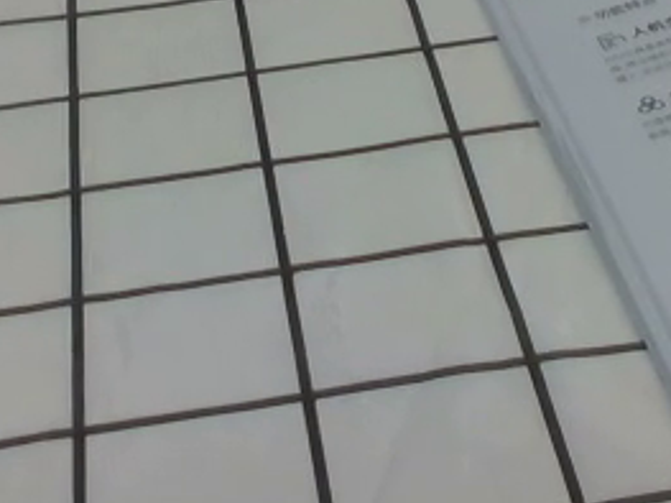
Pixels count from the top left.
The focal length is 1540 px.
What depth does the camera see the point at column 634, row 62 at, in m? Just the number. 0.398
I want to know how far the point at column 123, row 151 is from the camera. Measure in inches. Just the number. 15.8
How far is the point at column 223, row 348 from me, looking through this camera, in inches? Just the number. 13.6
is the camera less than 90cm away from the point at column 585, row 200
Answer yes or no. Yes.
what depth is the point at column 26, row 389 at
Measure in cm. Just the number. 34.3
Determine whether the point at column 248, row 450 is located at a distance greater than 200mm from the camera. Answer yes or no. Yes.
